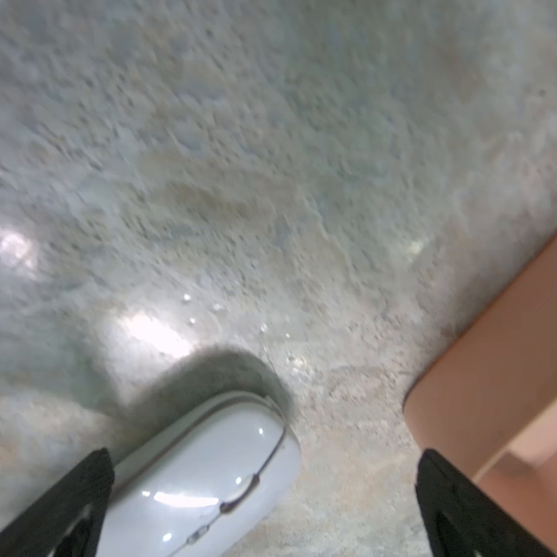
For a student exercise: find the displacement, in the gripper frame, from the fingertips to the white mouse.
Left: 1.7 centimetres, down: 1.0 centimetres, forward: 0.2 centimetres.
